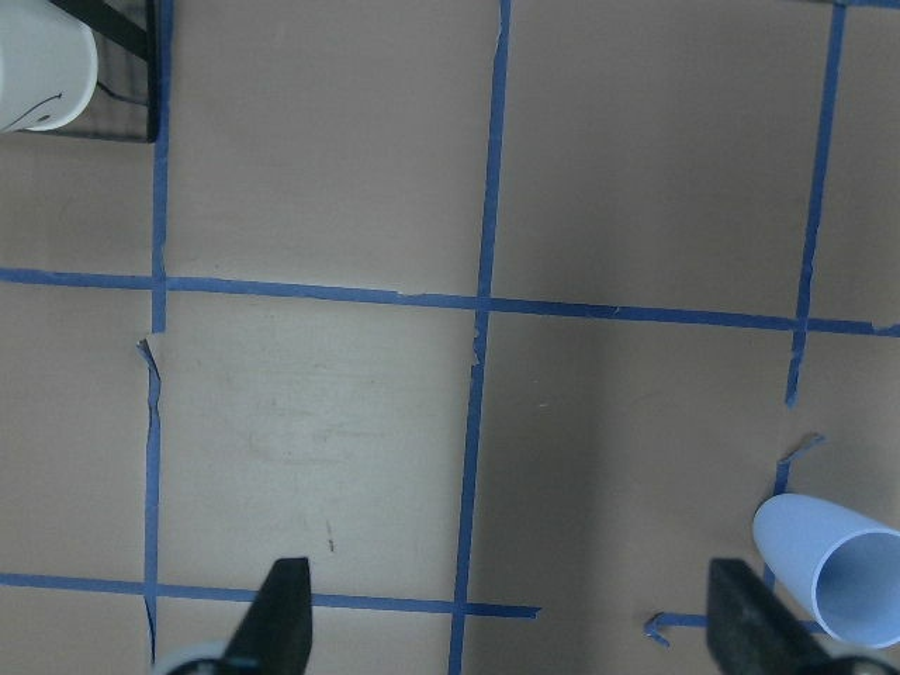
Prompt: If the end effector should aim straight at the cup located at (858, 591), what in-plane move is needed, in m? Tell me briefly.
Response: Approximately 0.271 metres right and 0.149 metres down.

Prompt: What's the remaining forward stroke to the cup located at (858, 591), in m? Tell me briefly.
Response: It's 0.279 metres.

